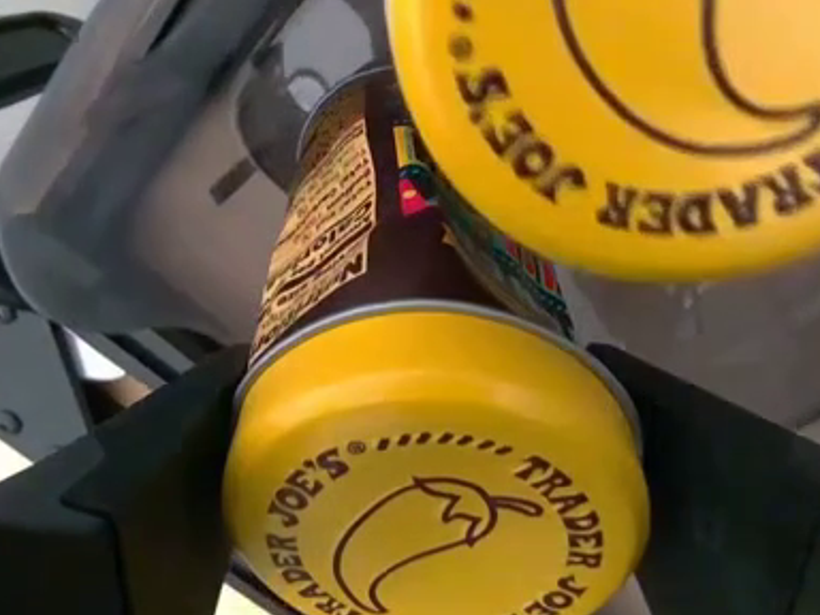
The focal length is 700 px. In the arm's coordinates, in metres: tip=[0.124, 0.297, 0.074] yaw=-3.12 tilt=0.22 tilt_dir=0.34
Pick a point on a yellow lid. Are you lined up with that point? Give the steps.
Yellow lid: pixel (436, 494)
Going straight down, the gripper lands at: (421, 384)
Gap right in the image ≈ 0.006 m
Gap up in the image ≈ 0.013 m (measured parallel to the ground, though from here the point appears below the landing spot)
Image right, in the arm's axes = (cos(yaw), sin(yaw)) = (cos(-3.12), sin(-3.12)) = (-1.000, -0.022)
Image up, in the arm's axes = (-sin(yaw), cos(yaw)) = (0.022, -1.000)
Move = gap right · image right + gap up · image up = 0.006 · (-1.000, -0.022) + 0.013 · (0.022, -1.000) = (-0.006, -0.013) m
Target = tip + move = (0.124, 0.297) + (-0.006, -0.013) = (0.118, 0.284) m
Distance to move = √((-0.006)² + (-0.013)²) = 0.014 m
Lined up (within 0.02 m)? 0.014 < 0.02, so yes
